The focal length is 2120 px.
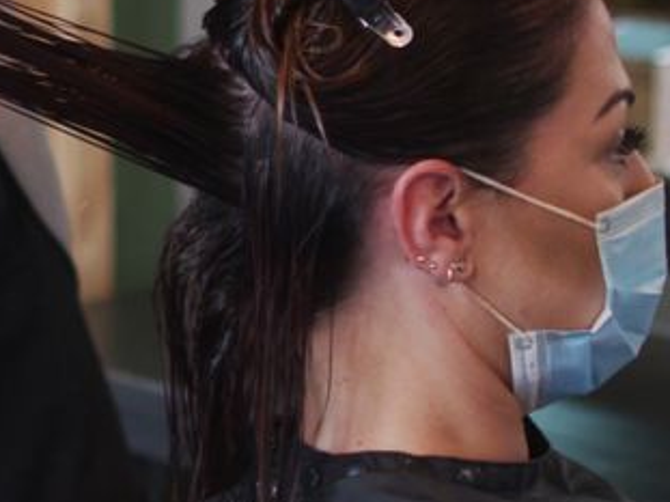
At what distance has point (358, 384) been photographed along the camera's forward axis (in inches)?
51.9

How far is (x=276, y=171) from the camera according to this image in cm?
127

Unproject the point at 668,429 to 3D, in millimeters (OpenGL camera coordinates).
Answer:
(306, -164, -2001)

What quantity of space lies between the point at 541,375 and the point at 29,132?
445 mm

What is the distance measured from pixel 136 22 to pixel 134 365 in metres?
0.51

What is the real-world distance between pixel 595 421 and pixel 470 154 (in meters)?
0.81

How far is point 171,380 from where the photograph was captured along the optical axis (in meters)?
1.39

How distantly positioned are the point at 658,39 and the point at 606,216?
107cm

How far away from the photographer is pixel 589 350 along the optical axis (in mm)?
1334

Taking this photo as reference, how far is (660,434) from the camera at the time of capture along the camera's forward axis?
199 cm

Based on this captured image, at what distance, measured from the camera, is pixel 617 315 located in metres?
1.33

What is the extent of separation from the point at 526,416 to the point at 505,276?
140 mm

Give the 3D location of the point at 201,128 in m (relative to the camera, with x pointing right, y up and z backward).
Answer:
(-0.08, 0.07, -1.29)

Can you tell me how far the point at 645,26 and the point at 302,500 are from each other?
1226mm

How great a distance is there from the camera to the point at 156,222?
2.62 m

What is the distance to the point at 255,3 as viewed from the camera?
1.25 metres

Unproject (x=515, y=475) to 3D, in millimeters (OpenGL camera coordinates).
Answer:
(110, -137, -1329)

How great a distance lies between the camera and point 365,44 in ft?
3.97
